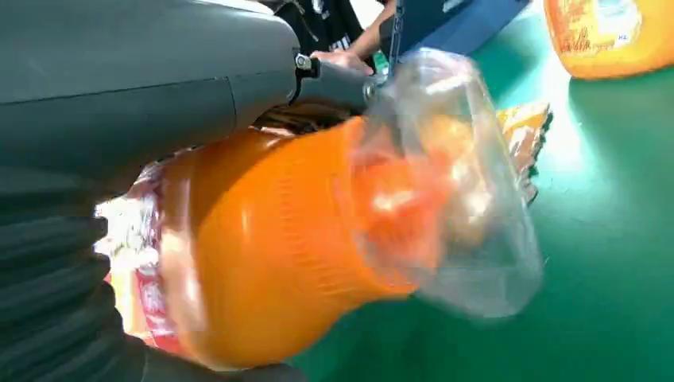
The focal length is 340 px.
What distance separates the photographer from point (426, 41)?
0.425m

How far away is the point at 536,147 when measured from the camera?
0.165 meters

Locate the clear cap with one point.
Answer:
[468,199]
